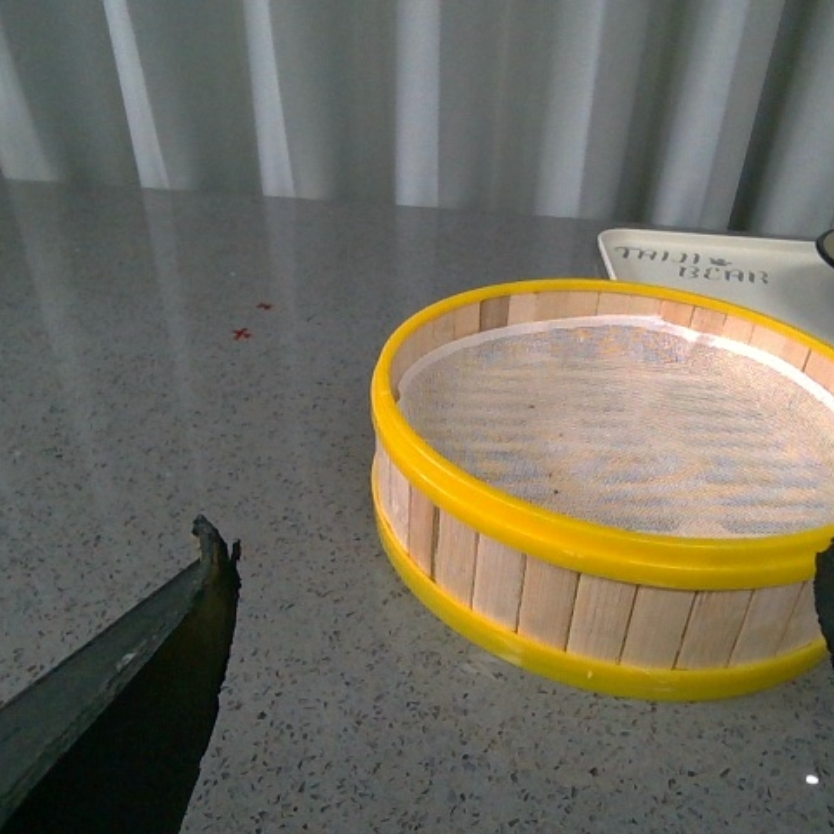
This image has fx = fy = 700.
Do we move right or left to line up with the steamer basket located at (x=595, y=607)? The steamer basket located at (x=595, y=607)? right.
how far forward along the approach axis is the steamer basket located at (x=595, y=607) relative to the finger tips Close to 3.2 in.
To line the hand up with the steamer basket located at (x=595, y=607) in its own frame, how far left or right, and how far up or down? It's 1.3 in to the right and 3.5 in down.
